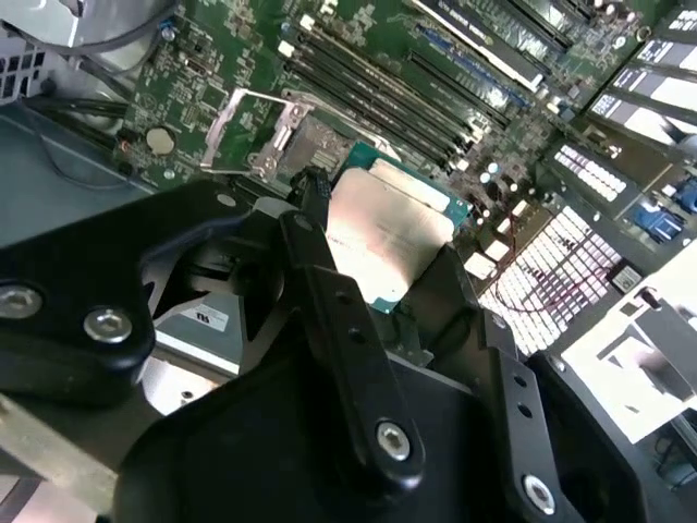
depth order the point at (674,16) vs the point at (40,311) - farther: The point at (674,16)
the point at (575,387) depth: 11 centimetres
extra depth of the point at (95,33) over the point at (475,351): 17 centimetres
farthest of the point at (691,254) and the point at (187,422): The point at (691,254)
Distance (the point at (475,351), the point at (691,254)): 17 centimetres
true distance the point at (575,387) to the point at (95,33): 33 centimetres
